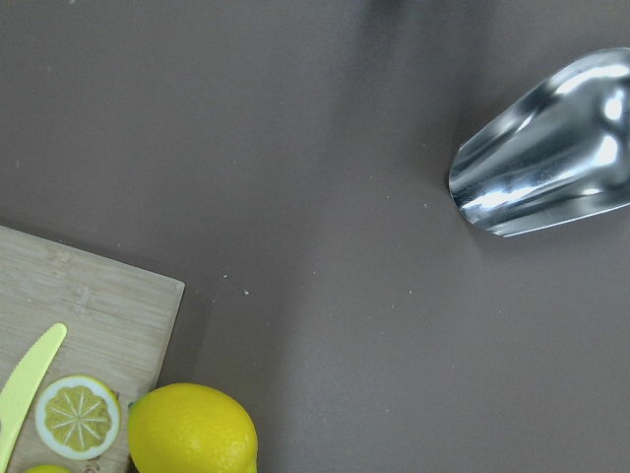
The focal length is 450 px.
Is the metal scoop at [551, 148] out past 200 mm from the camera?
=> yes
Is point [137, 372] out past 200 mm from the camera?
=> yes
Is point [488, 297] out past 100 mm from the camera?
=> yes
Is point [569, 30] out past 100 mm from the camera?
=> yes
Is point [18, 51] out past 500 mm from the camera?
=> no
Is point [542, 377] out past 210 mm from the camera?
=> yes
